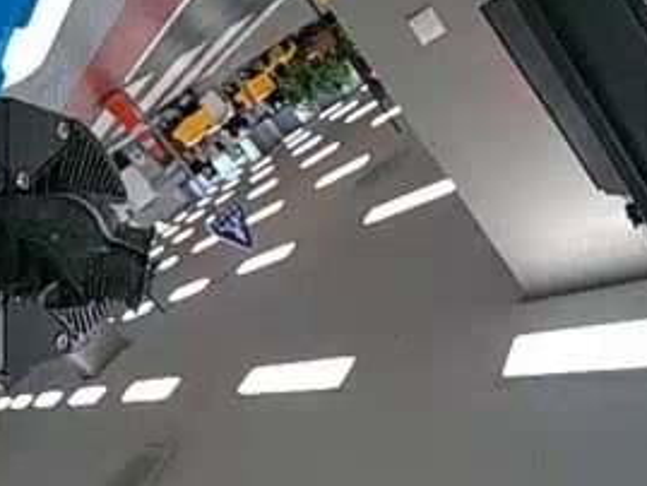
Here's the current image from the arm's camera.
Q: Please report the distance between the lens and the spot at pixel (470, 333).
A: 297 cm.
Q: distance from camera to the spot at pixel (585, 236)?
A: 254 cm.
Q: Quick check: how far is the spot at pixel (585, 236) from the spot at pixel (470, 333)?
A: 81 cm.
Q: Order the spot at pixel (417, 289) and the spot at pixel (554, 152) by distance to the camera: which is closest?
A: The spot at pixel (554, 152).
